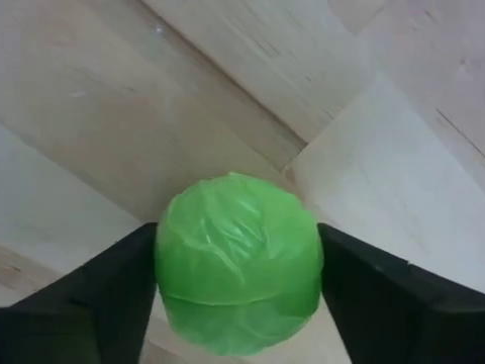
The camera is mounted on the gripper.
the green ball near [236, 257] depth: 0.079 meters
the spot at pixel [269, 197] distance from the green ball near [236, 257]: 0.019 meters
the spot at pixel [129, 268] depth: 0.071 meters
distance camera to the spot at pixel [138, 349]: 0.080 meters
